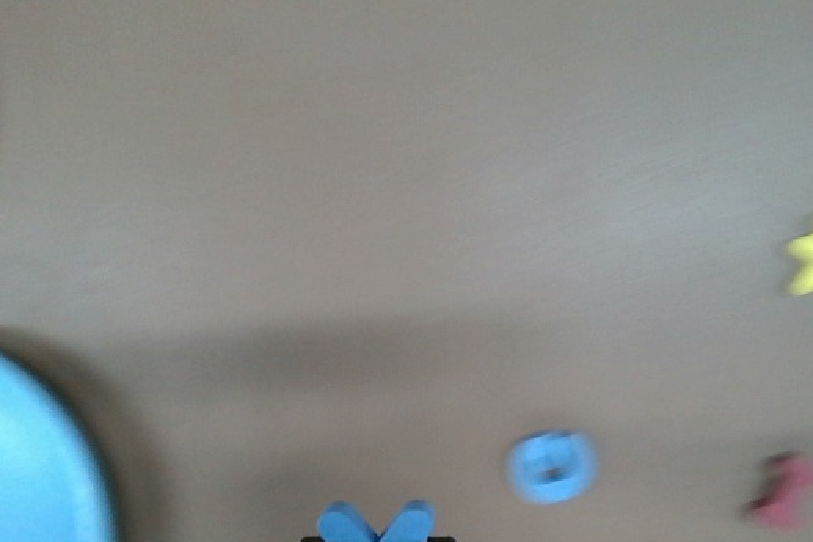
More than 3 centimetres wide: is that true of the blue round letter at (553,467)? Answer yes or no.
yes

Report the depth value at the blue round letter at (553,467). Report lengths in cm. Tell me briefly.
Somewhere near 27.7 centimetres.

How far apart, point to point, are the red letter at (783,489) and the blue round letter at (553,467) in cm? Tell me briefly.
Roughly 10.3 centimetres.

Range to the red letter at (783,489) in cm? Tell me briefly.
Roughly 27.0 centimetres.

